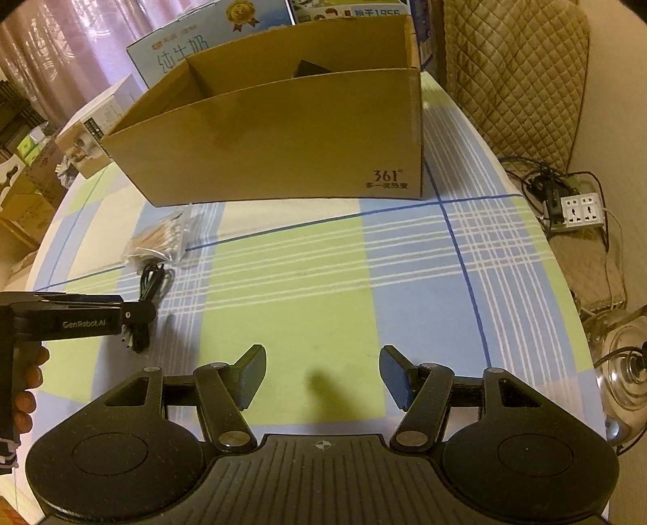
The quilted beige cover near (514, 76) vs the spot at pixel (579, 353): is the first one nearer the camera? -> no
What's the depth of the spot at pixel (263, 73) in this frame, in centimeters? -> Maybe 36.1 centimeters.
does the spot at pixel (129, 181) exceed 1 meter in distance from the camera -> no
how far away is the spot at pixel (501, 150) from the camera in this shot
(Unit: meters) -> 0.611 meters.
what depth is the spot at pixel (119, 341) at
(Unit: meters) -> 0.262 meters, roughly.
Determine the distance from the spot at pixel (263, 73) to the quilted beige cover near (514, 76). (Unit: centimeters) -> I get 52.5 centimeters.
